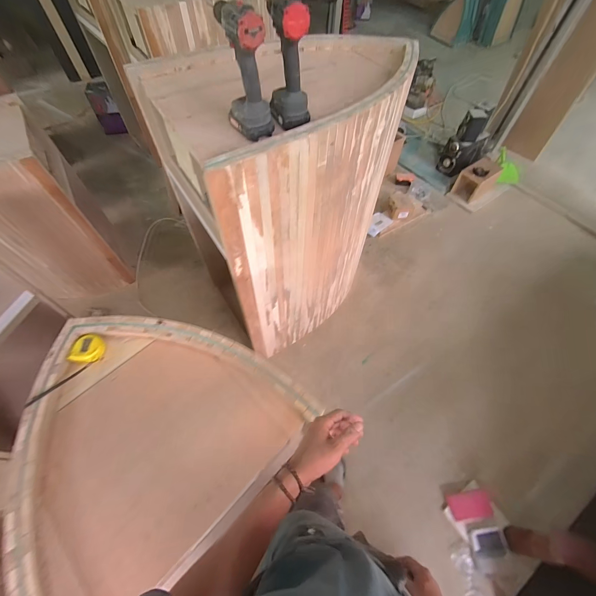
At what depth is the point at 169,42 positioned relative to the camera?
136.5cm

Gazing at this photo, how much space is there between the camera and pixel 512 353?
171.8 centimetres

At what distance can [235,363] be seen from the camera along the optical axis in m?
0.720

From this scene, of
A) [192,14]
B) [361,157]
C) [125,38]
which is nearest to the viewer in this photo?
[361,157]

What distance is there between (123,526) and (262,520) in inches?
15.50

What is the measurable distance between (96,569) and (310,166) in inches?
38.43

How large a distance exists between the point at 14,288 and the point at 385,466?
179.5 cm

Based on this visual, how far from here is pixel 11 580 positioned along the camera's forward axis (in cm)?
50.3

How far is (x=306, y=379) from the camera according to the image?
64.07 inches

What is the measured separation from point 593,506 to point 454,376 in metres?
0.712

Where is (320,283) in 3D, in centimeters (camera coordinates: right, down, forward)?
(10.6, -7.1, 137.2)

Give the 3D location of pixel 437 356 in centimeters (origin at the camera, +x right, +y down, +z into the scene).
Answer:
(89.3, 37.6, 184.8)

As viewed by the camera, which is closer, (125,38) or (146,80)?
(146,80)

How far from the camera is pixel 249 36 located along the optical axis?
0.564 meters

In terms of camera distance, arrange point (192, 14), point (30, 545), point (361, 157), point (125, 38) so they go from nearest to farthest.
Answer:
point (30, 545)
point (361, 157)
point (192, 14)
point (125, 38)

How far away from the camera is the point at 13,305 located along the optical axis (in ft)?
3.735

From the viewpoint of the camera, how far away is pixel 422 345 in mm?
1921

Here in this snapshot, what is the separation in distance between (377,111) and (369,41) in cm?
55.9

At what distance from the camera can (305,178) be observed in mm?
785

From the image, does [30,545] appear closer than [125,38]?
Yes

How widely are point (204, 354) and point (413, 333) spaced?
5.279 ft

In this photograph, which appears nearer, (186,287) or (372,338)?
(372,338)

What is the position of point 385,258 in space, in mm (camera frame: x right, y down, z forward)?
(715, -326, 2362)
